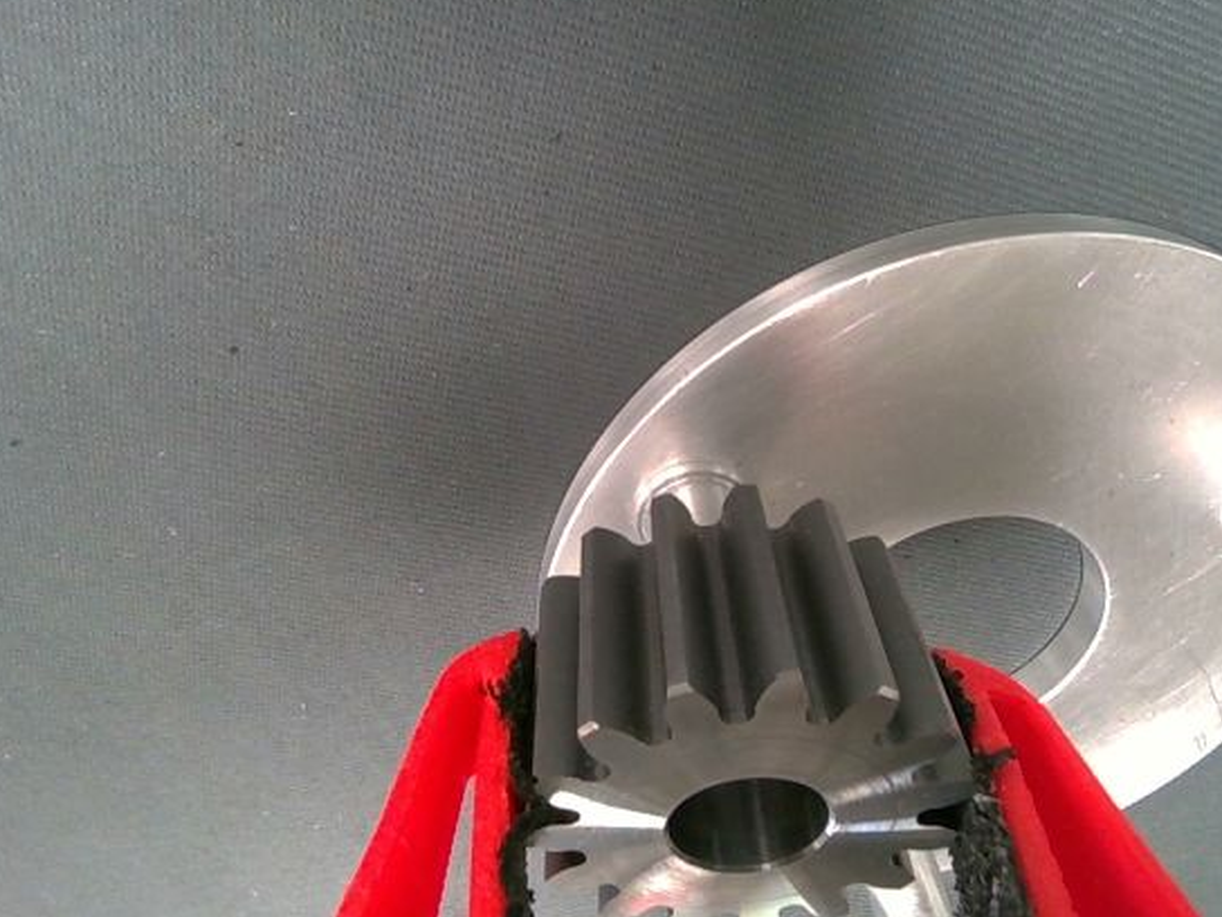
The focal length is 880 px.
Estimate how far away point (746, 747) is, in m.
0.074
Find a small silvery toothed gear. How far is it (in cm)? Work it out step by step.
Position in the image: (749, 738)
Opposite edges: (538, 716), (949, 703)
Size in pixels = sqrt((949 - 538)^2 + (716 - 703)^2) = 411 px
True size: about 3.7 cm
Distance = focal length * true size / size in pixels = 880 * 3.7 / 411 = 7.9 cm
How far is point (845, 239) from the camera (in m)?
0.111
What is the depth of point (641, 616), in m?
0.084
